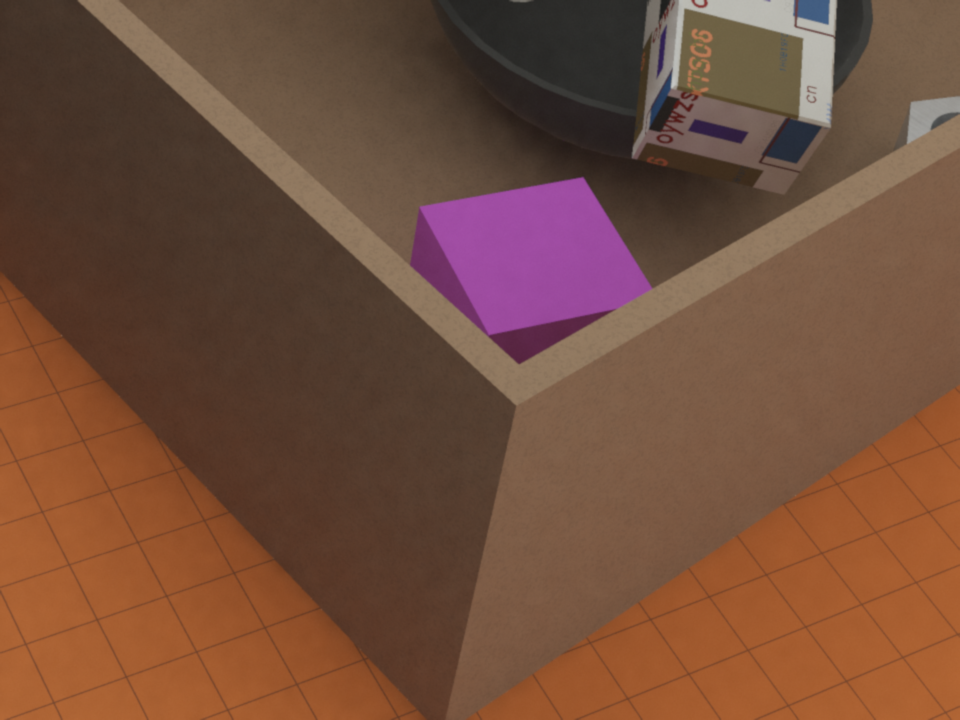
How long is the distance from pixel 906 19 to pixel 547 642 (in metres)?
0.313

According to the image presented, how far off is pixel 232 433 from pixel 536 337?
0.266 feet

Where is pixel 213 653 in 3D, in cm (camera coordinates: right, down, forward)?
(-6.5, 7.2, 52.2)

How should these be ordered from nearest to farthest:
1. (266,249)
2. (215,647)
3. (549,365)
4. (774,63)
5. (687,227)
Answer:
(549,365) < (266,249) < (215,647) < (774,63) < (687,227)

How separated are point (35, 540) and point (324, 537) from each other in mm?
78

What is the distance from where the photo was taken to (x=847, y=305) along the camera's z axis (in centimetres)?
51.8

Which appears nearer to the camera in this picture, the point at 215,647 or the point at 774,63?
the point at 215,647

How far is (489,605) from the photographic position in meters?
0.483

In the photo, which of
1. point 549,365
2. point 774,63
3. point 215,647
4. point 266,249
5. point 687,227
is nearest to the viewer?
point 549,365

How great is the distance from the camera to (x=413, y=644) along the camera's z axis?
1.655 ft

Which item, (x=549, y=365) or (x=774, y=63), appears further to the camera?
(x=774, y=63)

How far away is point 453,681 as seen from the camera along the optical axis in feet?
1.631

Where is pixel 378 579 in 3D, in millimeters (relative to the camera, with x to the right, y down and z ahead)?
(-24, 52, 504)

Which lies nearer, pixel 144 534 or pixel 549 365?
pixel 549 365

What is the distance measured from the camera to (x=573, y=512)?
18.98 inches

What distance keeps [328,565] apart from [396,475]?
5.4cm

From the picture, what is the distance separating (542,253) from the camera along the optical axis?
0.559 meters

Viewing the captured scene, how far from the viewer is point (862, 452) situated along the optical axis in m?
0.598

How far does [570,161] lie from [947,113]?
12.1cm

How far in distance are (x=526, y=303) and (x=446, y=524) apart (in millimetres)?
94

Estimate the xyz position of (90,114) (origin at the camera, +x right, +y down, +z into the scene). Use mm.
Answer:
(-94, -59, 515)

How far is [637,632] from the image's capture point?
1.784 ft

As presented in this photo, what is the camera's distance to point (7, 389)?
57.0 cm
